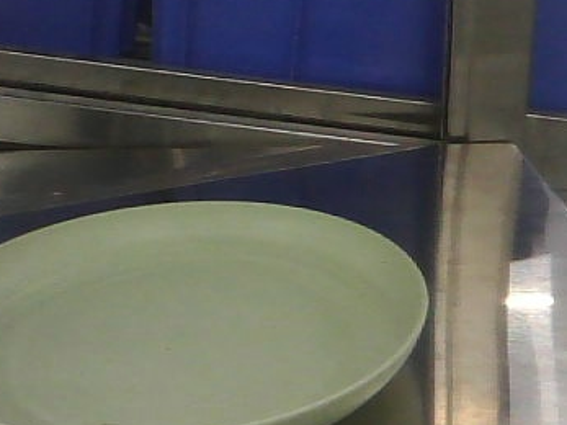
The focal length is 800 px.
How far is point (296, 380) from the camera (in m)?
0.336
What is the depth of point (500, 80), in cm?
65.6
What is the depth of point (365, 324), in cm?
38.1
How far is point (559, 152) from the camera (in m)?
0.736
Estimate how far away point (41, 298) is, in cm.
40.6
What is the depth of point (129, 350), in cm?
35.9
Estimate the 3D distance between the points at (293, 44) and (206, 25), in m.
0.080
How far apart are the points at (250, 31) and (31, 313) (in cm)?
41.6
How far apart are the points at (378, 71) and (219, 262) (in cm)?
35.8
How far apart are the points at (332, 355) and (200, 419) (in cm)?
7.1
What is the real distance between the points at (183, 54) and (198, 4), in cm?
4.8
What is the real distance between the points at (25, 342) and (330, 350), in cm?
14.2
